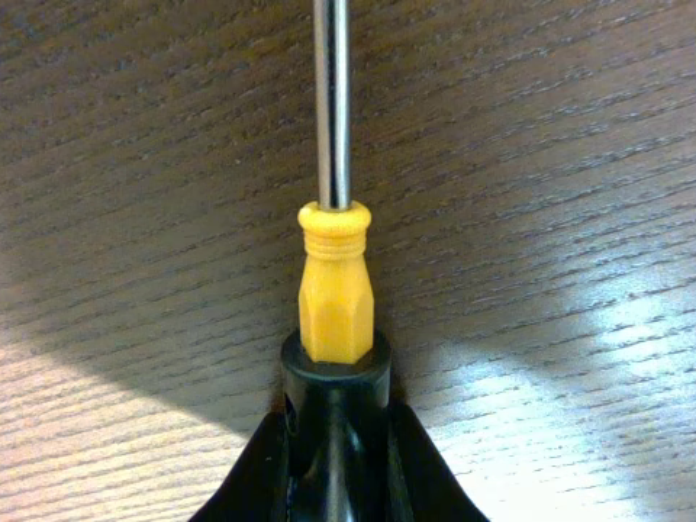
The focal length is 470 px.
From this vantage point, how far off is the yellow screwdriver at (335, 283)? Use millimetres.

About 72 millimetres

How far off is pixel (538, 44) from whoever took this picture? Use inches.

About 2.6 inches

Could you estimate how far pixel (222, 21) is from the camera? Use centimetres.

About 6.9 centimetres

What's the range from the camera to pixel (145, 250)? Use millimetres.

About 86 millimetres

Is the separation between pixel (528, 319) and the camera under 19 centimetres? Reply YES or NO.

YES

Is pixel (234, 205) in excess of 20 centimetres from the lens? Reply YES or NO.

NO

